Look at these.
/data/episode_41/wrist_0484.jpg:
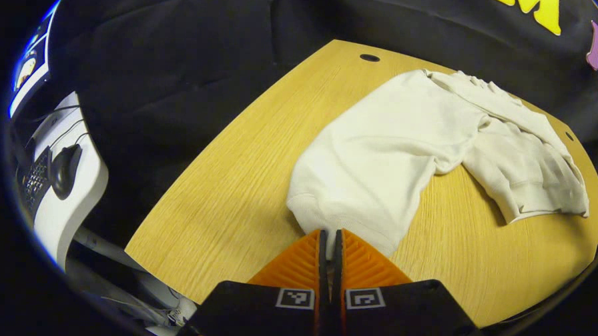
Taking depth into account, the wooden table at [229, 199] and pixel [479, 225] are 25.3 centimetres apart.
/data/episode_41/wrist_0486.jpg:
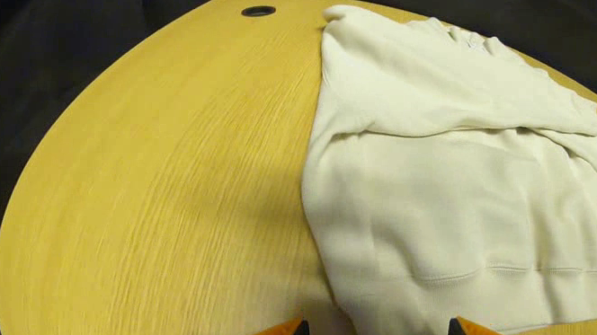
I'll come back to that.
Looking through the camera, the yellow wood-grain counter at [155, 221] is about 17.8 centimetres away.
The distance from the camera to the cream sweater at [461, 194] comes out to 17.2 centimetres.
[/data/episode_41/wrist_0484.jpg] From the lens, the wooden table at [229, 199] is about 19.8 centimetres away.
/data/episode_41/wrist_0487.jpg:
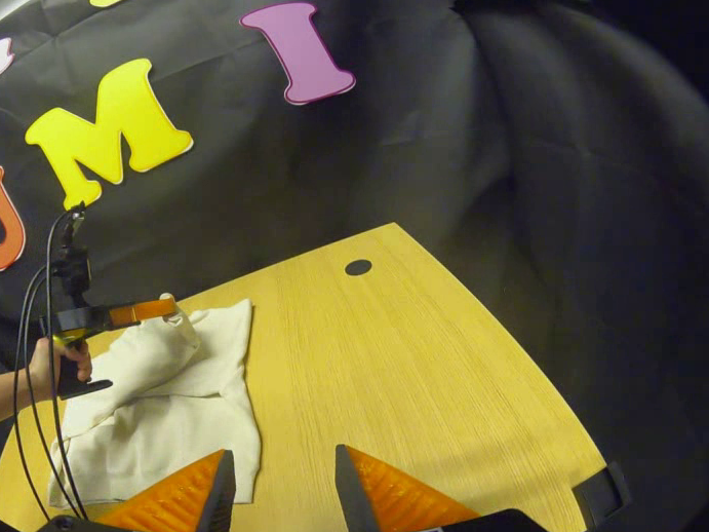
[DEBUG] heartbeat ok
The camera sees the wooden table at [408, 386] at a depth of 39.3 centimetres.
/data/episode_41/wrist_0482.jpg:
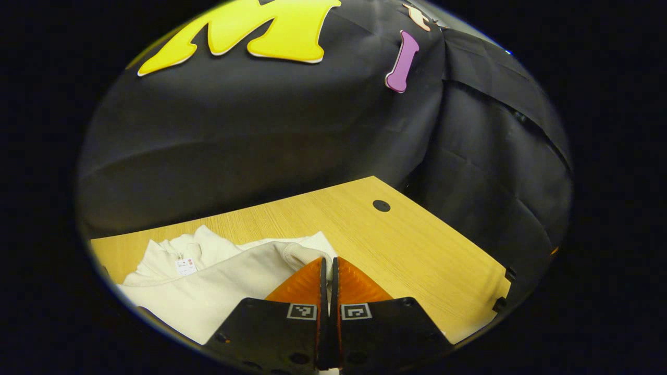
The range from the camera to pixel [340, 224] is 33.1 centimetres.
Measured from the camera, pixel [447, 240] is 32.6 centimetres away.
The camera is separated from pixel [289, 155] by 32.7 centimetres.
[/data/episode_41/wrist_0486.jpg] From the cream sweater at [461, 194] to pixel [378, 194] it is 5.9 centimetres.
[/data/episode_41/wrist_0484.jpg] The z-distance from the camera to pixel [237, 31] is 51.5 centimetres.
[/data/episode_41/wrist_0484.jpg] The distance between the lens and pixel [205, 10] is 40.2 centimetres.
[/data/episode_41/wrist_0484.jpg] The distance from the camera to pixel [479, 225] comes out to 15.3 centimetres.
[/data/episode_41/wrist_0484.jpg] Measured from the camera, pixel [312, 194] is 17.3 centimetres away.
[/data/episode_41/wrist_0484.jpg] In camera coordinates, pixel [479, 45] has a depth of 36.0 centimetres.
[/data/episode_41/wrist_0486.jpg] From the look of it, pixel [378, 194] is 18.0 centimetres from the camera.
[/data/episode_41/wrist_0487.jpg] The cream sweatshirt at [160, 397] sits 43.3 centimetres from the camera.
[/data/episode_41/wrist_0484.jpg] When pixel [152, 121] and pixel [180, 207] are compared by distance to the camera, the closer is pixel [180, 207].
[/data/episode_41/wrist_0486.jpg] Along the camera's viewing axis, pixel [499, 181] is 17.8 centimetres out.
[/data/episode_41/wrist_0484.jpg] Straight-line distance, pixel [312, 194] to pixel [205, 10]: 63.6 centimetres.
